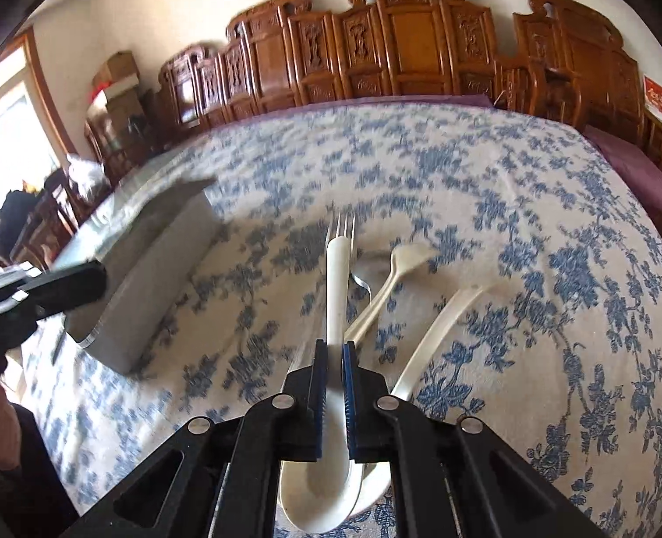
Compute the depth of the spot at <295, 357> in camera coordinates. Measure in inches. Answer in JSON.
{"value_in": 6}
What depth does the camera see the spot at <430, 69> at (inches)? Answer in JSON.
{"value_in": 33}
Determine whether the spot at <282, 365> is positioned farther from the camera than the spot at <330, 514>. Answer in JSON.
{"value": true}
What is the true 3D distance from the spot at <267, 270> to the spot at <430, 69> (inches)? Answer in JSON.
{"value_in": 45}
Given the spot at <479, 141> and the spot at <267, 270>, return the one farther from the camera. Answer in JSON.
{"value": "spot at <479, 141>"}
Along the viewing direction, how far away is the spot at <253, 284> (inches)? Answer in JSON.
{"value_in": 9}
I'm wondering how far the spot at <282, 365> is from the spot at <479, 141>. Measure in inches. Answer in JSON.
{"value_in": 15}
